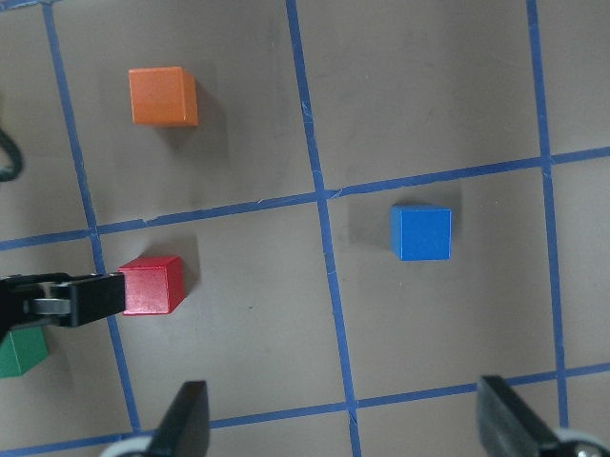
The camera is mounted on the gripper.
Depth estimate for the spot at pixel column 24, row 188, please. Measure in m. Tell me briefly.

0.463 m or so.

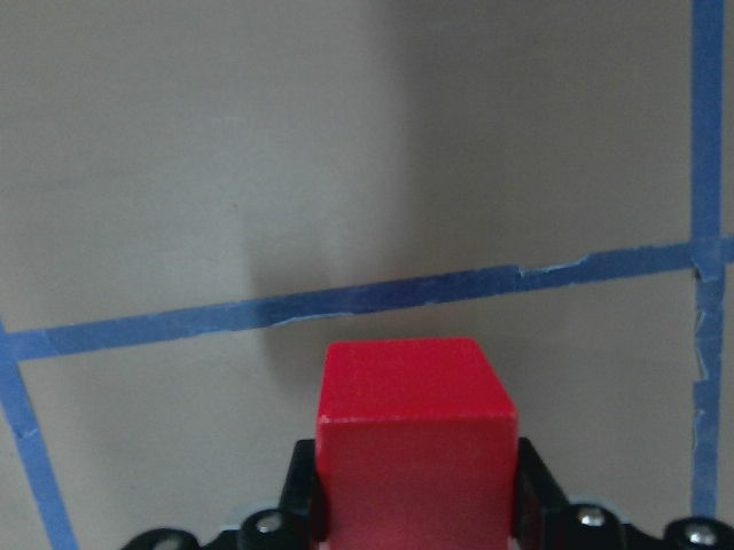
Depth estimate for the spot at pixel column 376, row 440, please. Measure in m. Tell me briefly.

0.125 m or so.

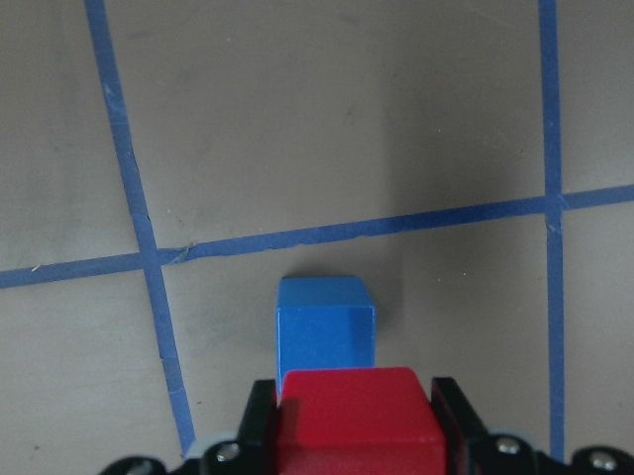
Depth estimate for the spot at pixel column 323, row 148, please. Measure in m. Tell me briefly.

0.255 m or so.

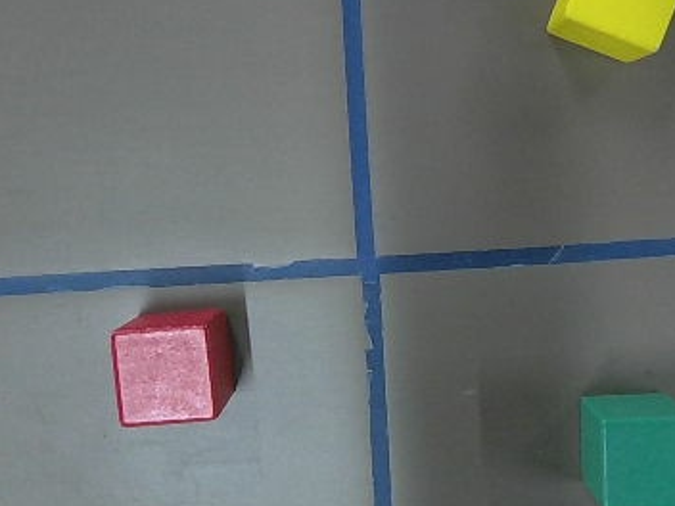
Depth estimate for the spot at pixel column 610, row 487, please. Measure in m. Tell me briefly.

0.439 m or so.

